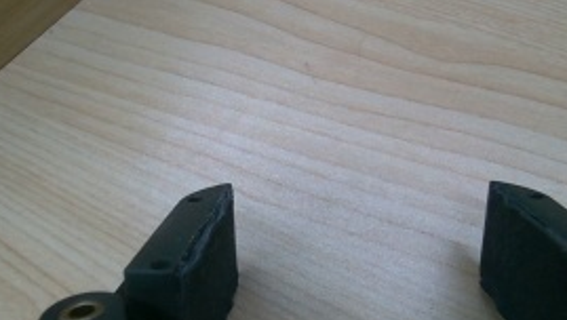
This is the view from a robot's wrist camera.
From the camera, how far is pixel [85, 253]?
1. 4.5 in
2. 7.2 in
1
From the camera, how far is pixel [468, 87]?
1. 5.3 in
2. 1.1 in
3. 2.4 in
1
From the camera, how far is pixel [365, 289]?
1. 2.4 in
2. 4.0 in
2
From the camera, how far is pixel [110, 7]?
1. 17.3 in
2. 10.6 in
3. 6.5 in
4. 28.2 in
3
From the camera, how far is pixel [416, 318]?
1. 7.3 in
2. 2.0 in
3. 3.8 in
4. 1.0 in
3
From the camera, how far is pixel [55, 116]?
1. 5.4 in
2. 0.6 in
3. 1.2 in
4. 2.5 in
1
